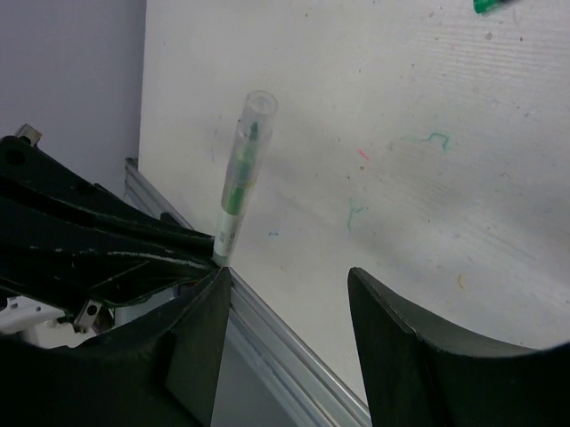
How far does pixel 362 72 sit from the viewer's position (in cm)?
26.5

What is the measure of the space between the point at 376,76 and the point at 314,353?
257 millimetres

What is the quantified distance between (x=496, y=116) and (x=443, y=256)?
0.305ft

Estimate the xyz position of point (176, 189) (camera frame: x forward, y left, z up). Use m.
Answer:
(0.542, 0.179, 0.045)

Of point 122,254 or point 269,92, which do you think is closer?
point 122,254

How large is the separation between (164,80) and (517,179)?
0.501 m

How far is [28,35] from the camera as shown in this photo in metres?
0.506

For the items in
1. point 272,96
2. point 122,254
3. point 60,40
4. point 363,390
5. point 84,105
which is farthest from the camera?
point 84,105

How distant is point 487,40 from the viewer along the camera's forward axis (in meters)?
0.200

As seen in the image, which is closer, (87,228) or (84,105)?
(87,228)

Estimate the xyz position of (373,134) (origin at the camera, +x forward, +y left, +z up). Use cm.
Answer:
(26.5, -6.2, 6.4)

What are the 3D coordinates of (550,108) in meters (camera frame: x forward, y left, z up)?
(0.182, -0.136, 0.058)

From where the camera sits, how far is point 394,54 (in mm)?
244

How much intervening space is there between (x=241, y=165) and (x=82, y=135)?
0.635 m

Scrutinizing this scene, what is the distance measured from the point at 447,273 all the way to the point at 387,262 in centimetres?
4.6

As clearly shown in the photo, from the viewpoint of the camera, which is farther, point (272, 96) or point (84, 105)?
point (84, 105)

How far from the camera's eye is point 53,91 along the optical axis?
1.822ft

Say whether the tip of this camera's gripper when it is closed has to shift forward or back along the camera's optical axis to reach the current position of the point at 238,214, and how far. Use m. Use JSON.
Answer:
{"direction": "back", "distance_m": 0.023}

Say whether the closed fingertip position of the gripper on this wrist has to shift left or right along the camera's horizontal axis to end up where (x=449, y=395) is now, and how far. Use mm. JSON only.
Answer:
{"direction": "right", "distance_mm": 26}

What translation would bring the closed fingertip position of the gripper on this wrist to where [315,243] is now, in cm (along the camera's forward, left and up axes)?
(17.5, -2.3, -0.4)

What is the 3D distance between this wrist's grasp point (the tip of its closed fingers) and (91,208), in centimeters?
10.7

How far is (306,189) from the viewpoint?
1.070 ft

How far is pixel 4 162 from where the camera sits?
163 mm

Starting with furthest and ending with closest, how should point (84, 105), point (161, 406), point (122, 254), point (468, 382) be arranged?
point (84, 105)
point (122, 254)
point (161, 406)
point (468, 382)

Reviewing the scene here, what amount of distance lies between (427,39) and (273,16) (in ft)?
0.554

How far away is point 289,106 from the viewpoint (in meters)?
0.331

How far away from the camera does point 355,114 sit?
27.5cm
